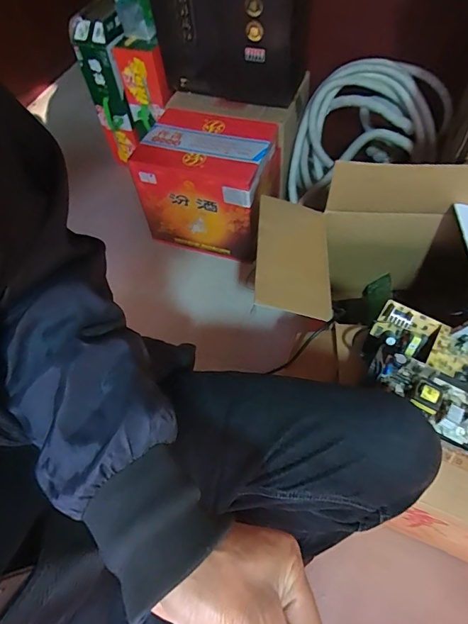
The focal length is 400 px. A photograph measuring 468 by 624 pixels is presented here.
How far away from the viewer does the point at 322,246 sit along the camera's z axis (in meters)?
0.79

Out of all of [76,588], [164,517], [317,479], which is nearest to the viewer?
[164,517]

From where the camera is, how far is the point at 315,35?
118.6cm

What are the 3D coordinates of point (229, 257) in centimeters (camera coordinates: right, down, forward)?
(-1.3, -15.8, 114.8)

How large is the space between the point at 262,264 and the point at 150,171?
0.45 meters

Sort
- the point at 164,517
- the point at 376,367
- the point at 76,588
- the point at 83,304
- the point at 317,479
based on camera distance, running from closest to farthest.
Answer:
the point at 164,517, the point at 83,304, the point at 76,588, the point at 317,479, the point at 376,367

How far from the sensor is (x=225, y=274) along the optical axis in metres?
1.14

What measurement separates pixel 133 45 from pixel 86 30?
129 millimetres

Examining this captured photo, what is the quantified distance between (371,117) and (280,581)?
1111 mm

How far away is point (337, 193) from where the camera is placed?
0.81 meters

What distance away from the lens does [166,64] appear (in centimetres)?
104.6

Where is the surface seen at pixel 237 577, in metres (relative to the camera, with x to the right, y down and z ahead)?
(0.002, 0.149, 0.224)

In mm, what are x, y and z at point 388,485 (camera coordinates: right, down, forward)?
(156, 176, 404)

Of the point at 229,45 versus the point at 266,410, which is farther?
the point at 229,45

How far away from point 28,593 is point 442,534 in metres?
0.59

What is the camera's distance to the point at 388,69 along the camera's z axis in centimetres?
101.9

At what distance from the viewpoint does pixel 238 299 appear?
3.591ft

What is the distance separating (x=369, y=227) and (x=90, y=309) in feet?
2.40

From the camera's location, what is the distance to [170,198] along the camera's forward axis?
1034 mm

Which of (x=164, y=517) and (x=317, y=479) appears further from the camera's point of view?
(x=317, y=479)

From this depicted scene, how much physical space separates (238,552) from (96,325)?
18.2 cm

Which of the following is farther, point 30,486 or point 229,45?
point 229,45

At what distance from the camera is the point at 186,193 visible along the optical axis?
1.00 m
